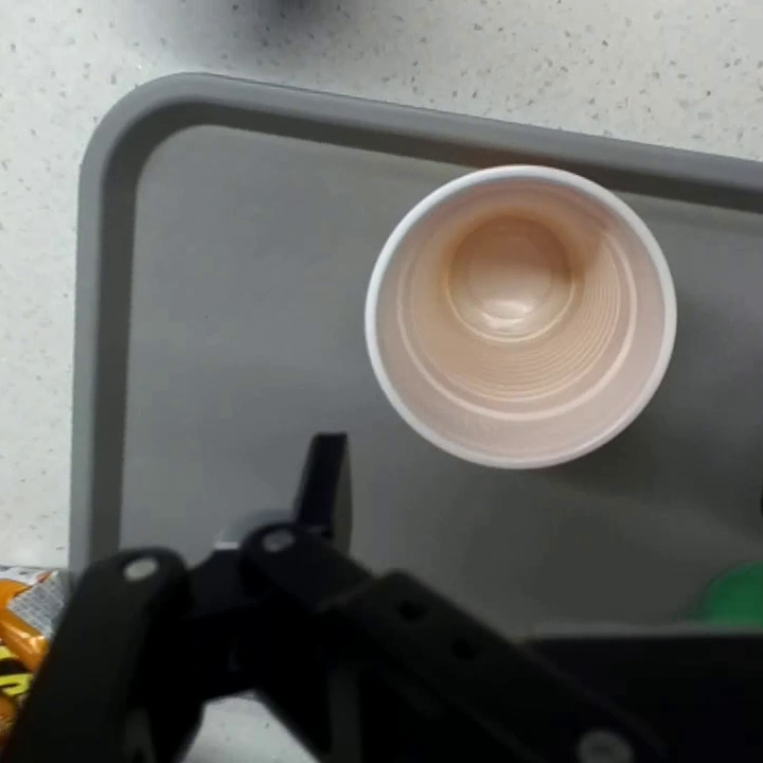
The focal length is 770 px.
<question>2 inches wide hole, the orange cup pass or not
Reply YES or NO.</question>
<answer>NO</answer>
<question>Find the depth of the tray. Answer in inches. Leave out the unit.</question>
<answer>14.3</answer>
